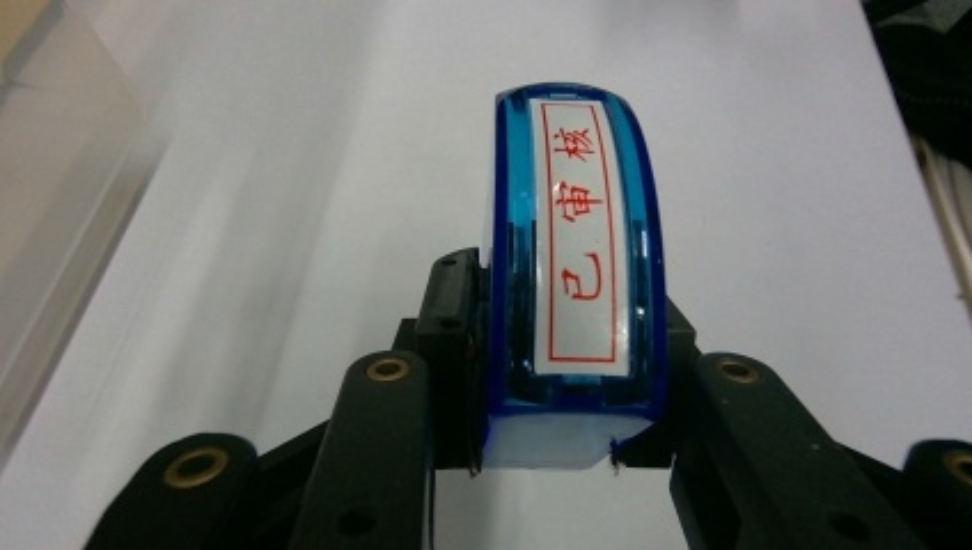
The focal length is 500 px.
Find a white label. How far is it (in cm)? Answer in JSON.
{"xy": [581, 257], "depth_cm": 7.3}
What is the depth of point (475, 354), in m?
0.082
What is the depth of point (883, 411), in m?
0.159
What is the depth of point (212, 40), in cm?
21.1
